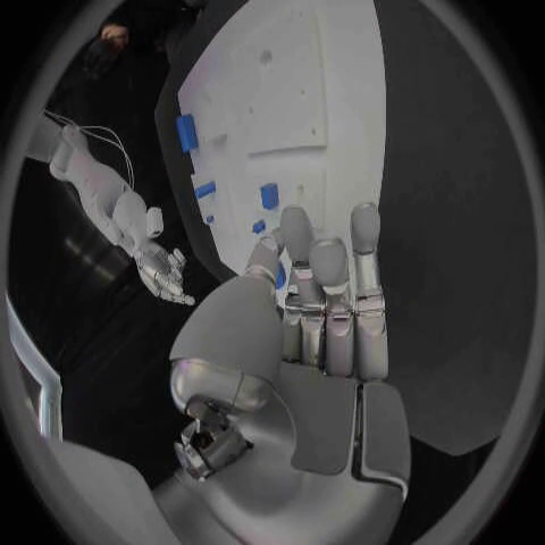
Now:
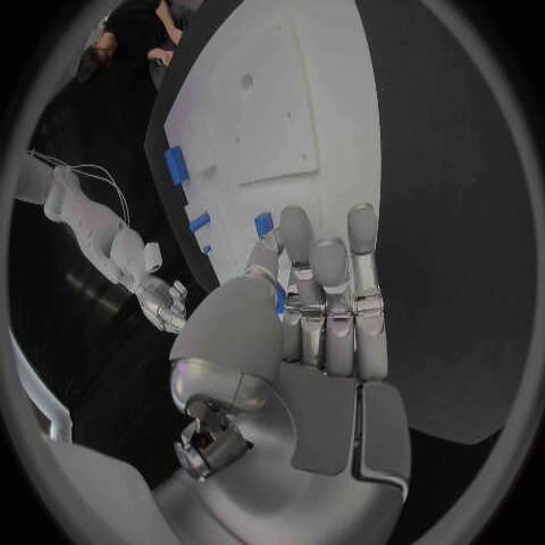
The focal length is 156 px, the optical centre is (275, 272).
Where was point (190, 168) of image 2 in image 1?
[200, 136]
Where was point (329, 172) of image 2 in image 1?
[337, 150]
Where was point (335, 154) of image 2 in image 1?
[343, 135]
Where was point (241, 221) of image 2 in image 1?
[246, 192]
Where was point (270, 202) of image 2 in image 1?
[278, 174]
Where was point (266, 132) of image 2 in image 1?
[279, 106]
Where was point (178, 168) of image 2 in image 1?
[188, 135]
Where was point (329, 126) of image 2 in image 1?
[340, 108]
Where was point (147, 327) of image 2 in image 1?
[143, 293]
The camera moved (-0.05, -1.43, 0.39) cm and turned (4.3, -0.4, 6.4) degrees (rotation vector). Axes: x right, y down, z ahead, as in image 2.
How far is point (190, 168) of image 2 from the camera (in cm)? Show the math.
Same point in image 1: (200, 136)
Lens distortion: too large to triangulate
Depth by eye ≈ 25.1 cm
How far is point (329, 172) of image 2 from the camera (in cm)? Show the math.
Same point in image 1: (337, 150)
Lens distortion: too large to triangulate
Depth by eye ≈ 11.9 cm
